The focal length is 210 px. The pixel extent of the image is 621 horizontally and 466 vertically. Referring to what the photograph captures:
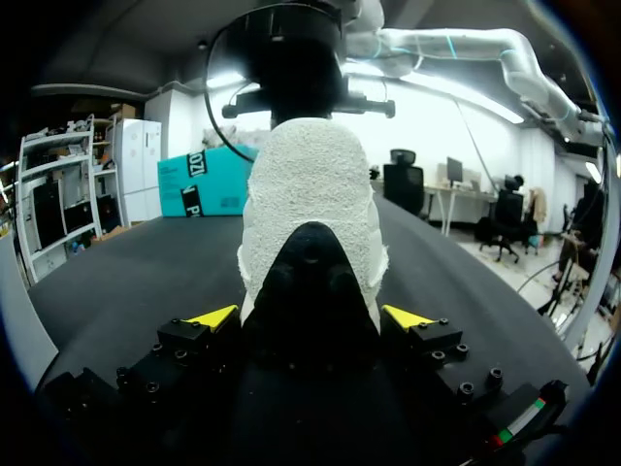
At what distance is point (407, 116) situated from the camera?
2618 mm

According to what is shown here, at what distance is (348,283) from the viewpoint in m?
0.074

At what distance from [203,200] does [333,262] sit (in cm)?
45.4

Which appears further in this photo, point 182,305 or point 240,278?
point 240,278

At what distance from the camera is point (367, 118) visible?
271.5cm

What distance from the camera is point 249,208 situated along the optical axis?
0.286 ft

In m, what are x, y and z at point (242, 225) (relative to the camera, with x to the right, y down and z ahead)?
(-0.129, -0.024, 0.367)

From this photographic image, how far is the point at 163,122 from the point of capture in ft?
7.506

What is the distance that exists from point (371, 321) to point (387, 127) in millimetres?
3388

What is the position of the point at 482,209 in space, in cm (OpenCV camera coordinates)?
(319.8, -54.4, 280.2)

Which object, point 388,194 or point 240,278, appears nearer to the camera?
point 240,278

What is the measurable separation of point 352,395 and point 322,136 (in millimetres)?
120

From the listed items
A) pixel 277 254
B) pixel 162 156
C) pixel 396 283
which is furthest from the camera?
pixel 162 156

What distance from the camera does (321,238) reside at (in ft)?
0.249

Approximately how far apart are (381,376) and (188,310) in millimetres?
141

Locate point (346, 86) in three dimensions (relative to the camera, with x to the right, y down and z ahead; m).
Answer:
(0.028, -0.119, 0.127)

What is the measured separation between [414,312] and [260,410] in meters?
0.123

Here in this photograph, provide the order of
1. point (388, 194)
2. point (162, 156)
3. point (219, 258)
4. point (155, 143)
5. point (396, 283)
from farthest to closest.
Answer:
point (162, 156), point (155, 143), point (388, 194), point (219, 258), point (396, 283)

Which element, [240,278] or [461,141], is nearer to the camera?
[240,278]

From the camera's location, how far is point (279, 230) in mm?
83

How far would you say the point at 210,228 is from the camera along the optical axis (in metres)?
0.350

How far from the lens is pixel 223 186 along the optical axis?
0.418 metres

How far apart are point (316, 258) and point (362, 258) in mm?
20
